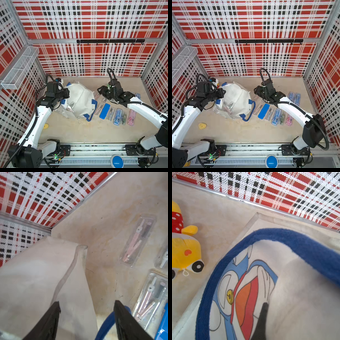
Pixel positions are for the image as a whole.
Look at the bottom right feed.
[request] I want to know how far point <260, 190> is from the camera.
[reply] 47.5 cm
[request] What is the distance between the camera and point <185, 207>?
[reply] 38.1 cm
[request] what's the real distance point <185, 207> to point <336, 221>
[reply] 91.0 cm
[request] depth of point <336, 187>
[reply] 43.0 cm
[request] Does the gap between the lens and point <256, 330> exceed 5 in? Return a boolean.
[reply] false
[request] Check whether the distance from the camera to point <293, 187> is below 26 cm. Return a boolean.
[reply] false
